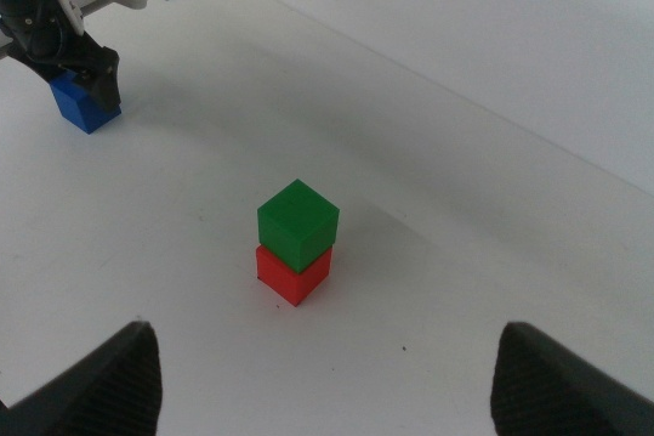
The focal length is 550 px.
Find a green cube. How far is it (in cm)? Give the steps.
Position in the image: (299, 216)
Opposite edges: (269, 201), (327, 249)
Apparent size = sqrt((327 - 269)^2 + (249 - 201)^2) = 75 px
Actual size ≈ 6.7 cm
Depth = focal length * actual size / apparent size = 550 * 6.7 / 75 = 49.1 cm
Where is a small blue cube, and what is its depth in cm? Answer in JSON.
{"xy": [83, 113], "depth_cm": 61.3}
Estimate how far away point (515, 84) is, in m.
0.649
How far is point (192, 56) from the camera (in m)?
0.738
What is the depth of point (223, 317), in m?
0.503
